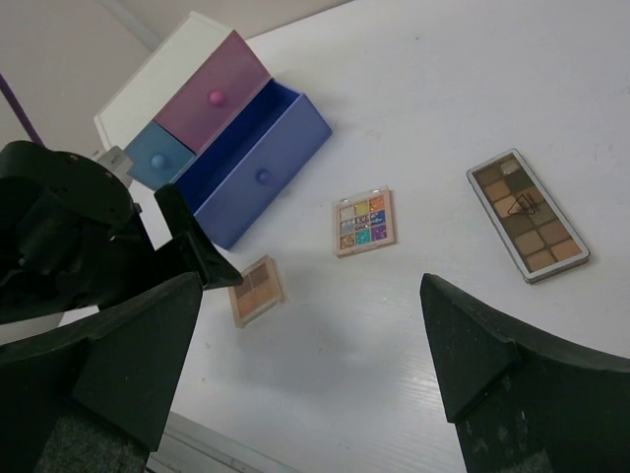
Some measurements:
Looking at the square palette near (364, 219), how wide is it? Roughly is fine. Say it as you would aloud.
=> sixty-nine millimetres
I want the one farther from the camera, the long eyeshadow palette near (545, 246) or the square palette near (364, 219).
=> the square palette
